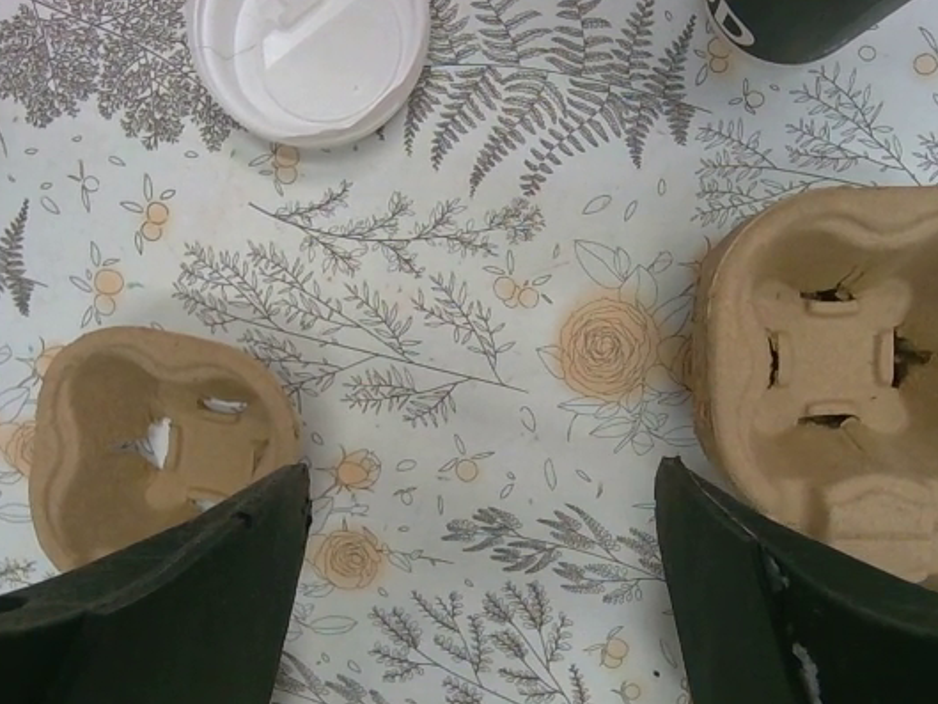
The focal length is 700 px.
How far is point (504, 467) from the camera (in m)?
0.291
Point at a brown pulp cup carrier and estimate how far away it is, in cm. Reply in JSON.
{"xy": [871, 376], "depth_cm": 25.1}
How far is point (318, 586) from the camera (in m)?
0.302
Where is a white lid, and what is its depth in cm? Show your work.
Position in the image: (307, 46)
Opposite edges: (192, 53), (426, 53)
Size in the image = 426 - 192 = 234 px
Real size ≈ 9.0 cm
Depth = focal length · real size / size in the image = 700 · 9.0 / 234 = 26.9 cm
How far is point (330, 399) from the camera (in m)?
0.294
